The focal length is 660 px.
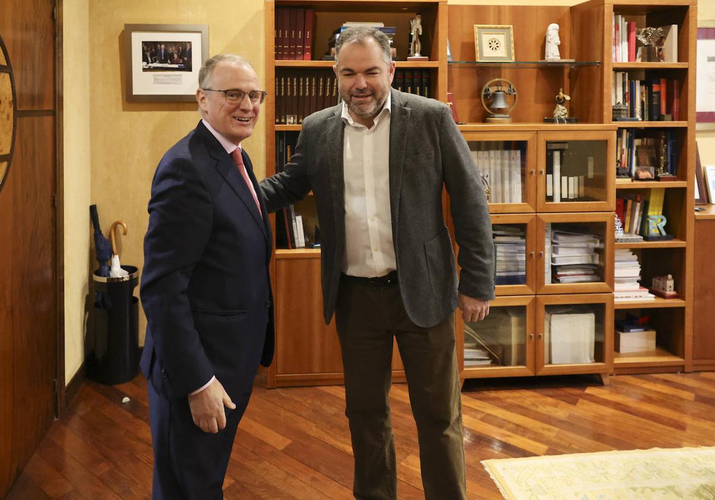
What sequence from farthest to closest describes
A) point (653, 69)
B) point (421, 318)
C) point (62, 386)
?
point (653, 69) → point (62, 386) → point (421, 318)

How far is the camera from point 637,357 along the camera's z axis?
393 centimetres

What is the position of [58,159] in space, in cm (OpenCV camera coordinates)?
(-145, -44, 321)

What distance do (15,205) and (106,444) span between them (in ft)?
3.66

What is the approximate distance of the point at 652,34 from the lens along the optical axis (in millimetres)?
3857

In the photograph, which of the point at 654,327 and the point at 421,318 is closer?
the point at 421,318

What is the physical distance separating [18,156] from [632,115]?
3273mm

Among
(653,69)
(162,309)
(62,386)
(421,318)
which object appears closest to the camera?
(162,309)

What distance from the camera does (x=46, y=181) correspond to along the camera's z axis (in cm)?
306

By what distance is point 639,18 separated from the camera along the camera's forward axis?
4.02 m

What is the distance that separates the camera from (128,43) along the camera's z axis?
3791mm

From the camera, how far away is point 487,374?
3.65 meters

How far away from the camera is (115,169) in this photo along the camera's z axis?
153 inches

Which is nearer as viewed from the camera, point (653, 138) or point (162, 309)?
point (162, 309)

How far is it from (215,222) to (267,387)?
230cm

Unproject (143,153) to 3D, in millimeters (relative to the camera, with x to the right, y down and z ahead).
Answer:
(-1262, -570, 3895)

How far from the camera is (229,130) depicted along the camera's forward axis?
1.68 meters

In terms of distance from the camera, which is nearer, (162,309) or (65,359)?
(162,309)

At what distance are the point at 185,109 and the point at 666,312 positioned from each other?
10.4 ft

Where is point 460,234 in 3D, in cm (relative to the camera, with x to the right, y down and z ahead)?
(34, -5, 217)

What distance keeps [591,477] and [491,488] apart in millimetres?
422

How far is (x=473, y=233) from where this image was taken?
214cm

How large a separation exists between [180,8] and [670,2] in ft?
9.13
